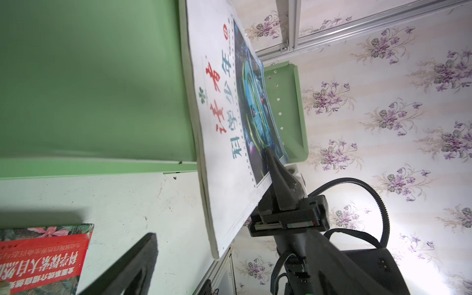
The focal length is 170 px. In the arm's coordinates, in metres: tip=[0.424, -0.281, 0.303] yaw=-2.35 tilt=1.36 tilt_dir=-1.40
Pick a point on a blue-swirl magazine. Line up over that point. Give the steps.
Blue-swirl magazine: at (224, 142)
Where the gripper would land: (220, 239)
Error right in the picture: about 0.002 m
Error up in the picture: about 0.061 m
Picture right, in the arm's axes = (cos(yaw), sin(yaw)) = (cos(-2.35), sin(-2.35)) = (-0.703, -0.711)
Picture up, in the arm's axes = (-sin(yaw), cos(yaw)) = (0.711, -0.703)
Move = error right * picture right + error up * picture up = 0.002 * (-0.703, -0.711) + 0.061 * (0.711, -0.703) = (0.042, -0.044) m
Target = tip + move = (0.424, -0.281) + (0.042, -0.044) = (0.466, -0.325) m
Length of the move = sqrt(0.042^2 + (-0.044)^2) = 0.061 m
Lined up before moving (within 0.02 m)? 0.061 >= 0.02, so no
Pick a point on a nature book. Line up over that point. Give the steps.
Nature book: at (43, 252)
Where the gripper would land: (220, 239)
Error right in the picture: about 0.040 m (measured parallel to the ground, though from here the point appears left of the landing spot)
Error up in the picture: about -0.018 m
Picture right, in the arm's axes = (cos(yaw), sin(yaw)) = (cos(-2.35), sin(-2.35)) = (-0.703, -0.711)
Picture up, in the arm's axes = (-sin(yaw), cos(yaw)) = (0.711, -0.703)
Move = error right * picture right + error up * picture up = 0.040 * (-0.703, -0.711) + (-0.018) * (0.711, -0.703) = (-0.041, -0.016) m
Target = tip + move = (0.424, -0.281) + (-0.041, -0.016) = (0.383, -0.297) m
Length of the move = sqrt((-0.041)^2 + (-0.016)^2) = 0.044 m
Lined up before moving (within 0.02 m)? 0.044 >= 0.02, so no
